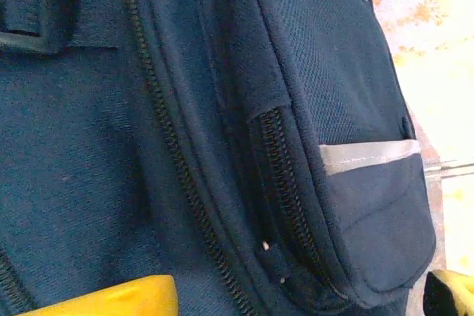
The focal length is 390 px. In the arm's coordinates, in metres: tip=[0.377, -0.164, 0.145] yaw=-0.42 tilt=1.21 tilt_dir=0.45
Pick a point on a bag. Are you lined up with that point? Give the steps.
Bag: pixel (232, 110)
Going straight down, the gripper lands at: (213, 293)
Gap right in the image ≈ -0.010 m, ignoring height (the point only appears right of the landing spot because of the viewpoint)
Gap up in the image ≈ 0.048 m
Image right, in the arm's axes = (cos(yaw), sin(yaw)) = (cos(-0.42), sin(-0.42)) = (0.913, -0.408)
Image up, in the arm's axes = (-sin(yaw), cos(yaw)) = (0.408, 0.913)
Move = gap right * image right + gap up * image up = -0.010 * (0.913, -0.408) + 0.048 * (0.408, 0.913) = (0.010, 0.048) m
New position = tip + move = (0.377, -0.164) + (0.010, 0.048) = (0.387, -0.116) m
Length of the move = sqrt(0.010^2 + 0.048^2) = 0.049 m
Lined up (within 0.02 m)? 0.049 >= 0.02, so no
